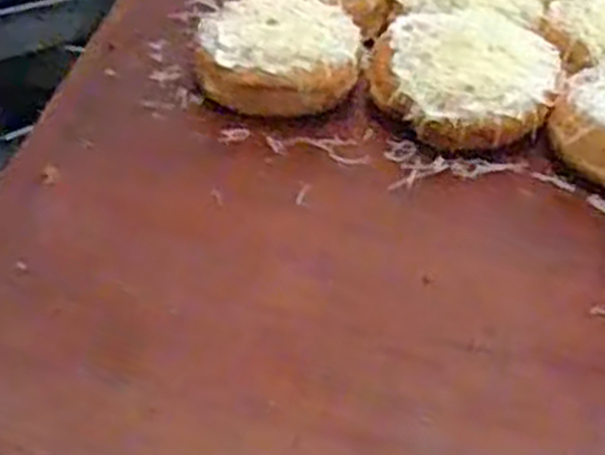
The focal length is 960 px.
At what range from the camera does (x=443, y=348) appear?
0.385 metres

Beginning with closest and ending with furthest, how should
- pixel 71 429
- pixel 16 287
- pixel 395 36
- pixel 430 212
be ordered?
pixel 71 429 < pixel 16 287 < pixel 430 212 < pixel 395 36

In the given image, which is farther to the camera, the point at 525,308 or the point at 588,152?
the point at 588,152

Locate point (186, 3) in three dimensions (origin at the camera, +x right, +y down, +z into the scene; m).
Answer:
(-0.071, -0.138, 0.611)

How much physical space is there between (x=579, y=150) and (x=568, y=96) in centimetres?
3.2

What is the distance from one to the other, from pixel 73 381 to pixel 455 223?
0.193m

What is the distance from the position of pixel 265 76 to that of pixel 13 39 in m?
0.695

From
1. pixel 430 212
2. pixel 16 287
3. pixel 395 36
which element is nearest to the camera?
pixel 16 287

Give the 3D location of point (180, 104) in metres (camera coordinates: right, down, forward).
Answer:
(-0.064, -0.065, 0.523)

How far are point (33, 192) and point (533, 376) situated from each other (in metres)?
0.235

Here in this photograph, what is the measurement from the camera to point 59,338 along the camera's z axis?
375 millimetres

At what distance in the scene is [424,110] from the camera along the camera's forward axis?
1.593 ft

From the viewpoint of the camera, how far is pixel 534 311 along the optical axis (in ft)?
1.341

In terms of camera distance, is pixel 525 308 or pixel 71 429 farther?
pixel 525 308

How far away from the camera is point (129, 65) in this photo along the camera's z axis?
54.2 cm

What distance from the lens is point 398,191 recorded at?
471mm

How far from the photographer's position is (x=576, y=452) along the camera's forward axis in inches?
13.79

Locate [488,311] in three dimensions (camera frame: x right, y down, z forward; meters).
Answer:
(0.080, 0.036, 0.405)

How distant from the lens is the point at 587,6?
1.852 ft

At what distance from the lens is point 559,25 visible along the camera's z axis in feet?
1.808

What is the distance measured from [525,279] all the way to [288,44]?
0.173m

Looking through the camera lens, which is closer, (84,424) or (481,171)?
(84,424)

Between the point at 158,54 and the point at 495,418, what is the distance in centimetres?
30.1
